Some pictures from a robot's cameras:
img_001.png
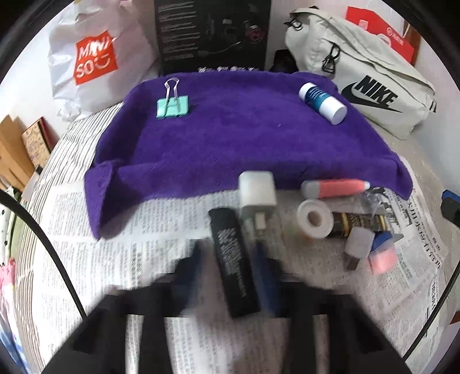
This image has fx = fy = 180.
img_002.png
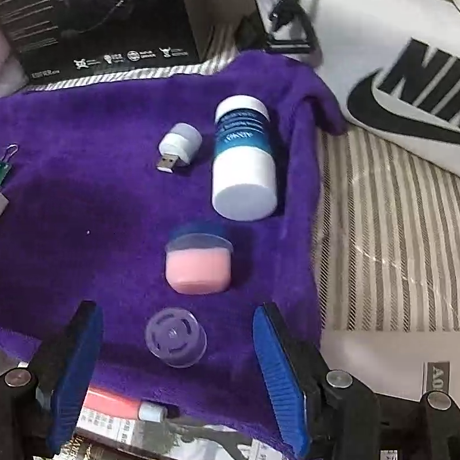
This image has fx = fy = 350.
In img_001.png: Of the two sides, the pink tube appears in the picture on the right.
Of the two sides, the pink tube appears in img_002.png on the left.
